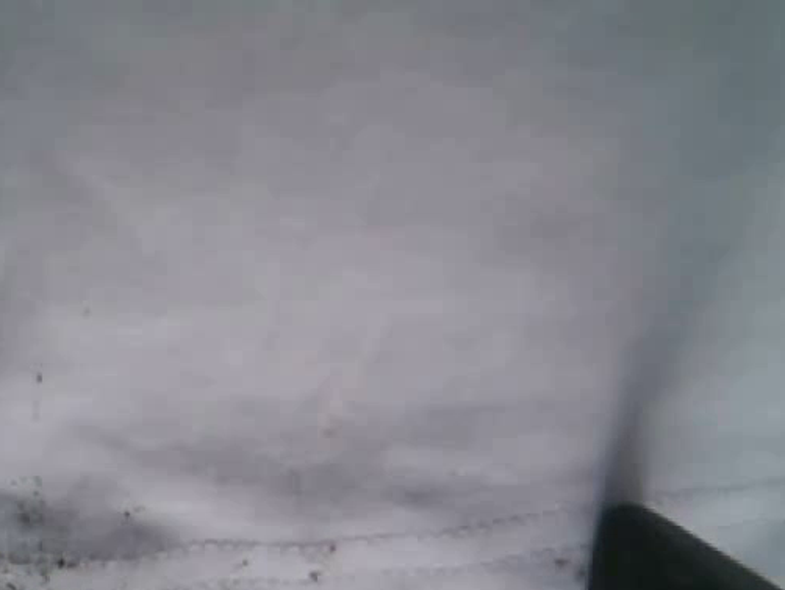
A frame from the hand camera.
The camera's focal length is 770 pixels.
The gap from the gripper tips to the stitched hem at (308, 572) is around 0.006 metres.
